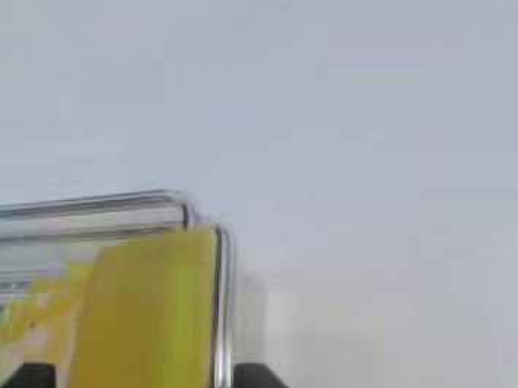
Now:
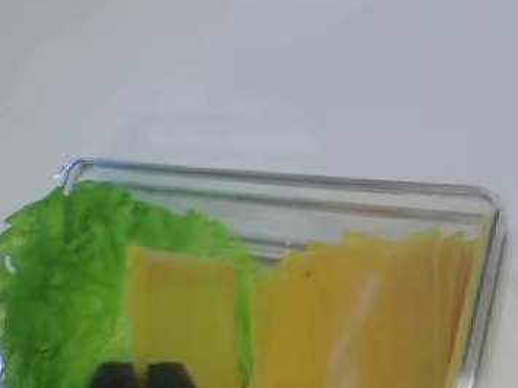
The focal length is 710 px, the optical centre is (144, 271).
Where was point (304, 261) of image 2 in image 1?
[28, 308]
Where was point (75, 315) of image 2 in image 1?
out of view
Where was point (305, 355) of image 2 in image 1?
out of view
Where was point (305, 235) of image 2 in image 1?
[29, 273]
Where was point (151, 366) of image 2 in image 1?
on the gripper
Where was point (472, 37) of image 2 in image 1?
out of view
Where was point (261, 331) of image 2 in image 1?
out of view
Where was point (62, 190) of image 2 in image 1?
out of view
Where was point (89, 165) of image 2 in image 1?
out of view
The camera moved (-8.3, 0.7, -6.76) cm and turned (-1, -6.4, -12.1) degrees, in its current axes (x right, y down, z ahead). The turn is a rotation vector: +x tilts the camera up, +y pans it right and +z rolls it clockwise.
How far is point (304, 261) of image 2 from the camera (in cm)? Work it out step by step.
In image 1: (28, 308)
Lens distortion: small
With the camera's turn undone = (28, 308) rotated by (1, 6.4, 12.1) degrees = (104, 279)
Disparity in x = 104 - 304 = -200 px
Pixels from centre = 104 - 144 = -40 px
Depth = (focal length × move right - pixels from centre × move ahead) / disparity = (710 × (-8.3) - (-40) × (-6.76)) / (-200) = (-5893 - 270.4) / (-200) = -6163.4 / (-200) = 30.8 cm
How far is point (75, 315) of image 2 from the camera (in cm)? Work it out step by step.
In image 1: out of view, so can't triangulate
Depth by eye ≈ 33.4 cm
